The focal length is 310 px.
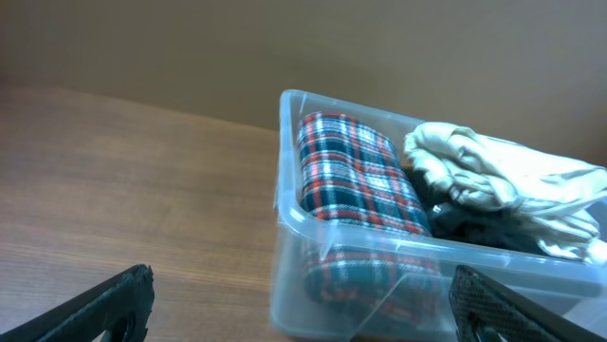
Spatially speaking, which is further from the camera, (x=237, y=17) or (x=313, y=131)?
(x=237, y=17)

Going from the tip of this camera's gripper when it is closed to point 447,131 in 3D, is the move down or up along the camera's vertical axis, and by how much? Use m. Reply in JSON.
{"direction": "up", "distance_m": 0.079}

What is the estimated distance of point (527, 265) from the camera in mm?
211

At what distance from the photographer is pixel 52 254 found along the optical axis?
27.3 centimetres

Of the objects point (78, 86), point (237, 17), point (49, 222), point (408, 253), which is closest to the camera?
point (408, 253)

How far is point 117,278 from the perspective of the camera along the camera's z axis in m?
0.081

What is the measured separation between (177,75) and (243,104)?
12.7 cm

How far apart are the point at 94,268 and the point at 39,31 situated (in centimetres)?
47.3

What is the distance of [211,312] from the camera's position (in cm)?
26.4

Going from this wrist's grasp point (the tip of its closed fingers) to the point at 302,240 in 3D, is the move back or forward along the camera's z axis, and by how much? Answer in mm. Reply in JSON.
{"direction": "forward", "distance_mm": 91}

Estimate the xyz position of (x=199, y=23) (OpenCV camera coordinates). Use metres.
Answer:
(-0.177, -0.250, 0.517)

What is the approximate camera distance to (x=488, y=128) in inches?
25.74

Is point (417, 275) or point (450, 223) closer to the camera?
point (417, 275)

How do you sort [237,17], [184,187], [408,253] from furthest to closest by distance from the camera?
[237,17] → [184,187] → [408,253]

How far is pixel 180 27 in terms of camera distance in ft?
1.699

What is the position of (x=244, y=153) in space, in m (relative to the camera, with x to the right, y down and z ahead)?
(-0.100, -0.030, 0.514)

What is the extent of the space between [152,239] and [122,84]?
383 millimetres

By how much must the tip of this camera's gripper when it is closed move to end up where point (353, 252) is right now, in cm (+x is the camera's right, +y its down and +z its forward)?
(3.1, 1.6, 9.5)

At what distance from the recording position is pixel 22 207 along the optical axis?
30.7cm

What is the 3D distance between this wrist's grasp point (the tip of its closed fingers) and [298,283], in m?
0.133

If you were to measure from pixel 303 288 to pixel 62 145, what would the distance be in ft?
1.286

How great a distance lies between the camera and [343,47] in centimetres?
55.1

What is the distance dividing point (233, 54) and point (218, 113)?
4.64 inches

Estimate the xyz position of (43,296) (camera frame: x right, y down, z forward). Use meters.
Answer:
(-0.206, 0.098, 0.240)

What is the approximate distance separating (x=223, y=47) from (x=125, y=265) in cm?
39.9

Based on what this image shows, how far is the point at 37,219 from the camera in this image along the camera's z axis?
0.980ft

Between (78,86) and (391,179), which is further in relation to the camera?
(78,86)
